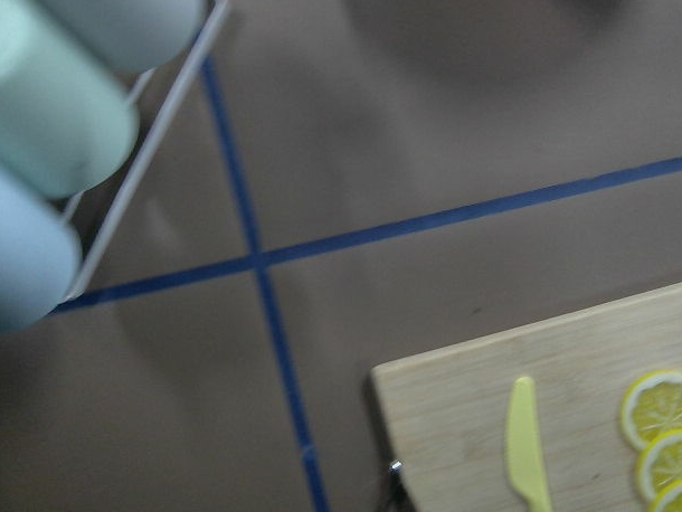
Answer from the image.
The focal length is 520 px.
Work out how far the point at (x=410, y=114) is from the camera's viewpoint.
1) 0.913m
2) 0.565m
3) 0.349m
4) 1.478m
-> 3) 0.349m
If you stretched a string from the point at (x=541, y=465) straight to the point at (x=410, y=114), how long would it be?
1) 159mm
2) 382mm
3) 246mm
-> 3) 246mm
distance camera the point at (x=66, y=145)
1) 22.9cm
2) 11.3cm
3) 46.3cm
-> 1) 22.9cm
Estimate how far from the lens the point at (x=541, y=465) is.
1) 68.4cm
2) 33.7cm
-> 2) 33.7cm
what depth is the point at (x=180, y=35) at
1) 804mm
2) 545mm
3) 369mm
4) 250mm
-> 4) 250mm
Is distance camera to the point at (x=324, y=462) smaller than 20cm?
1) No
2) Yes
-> 1) No
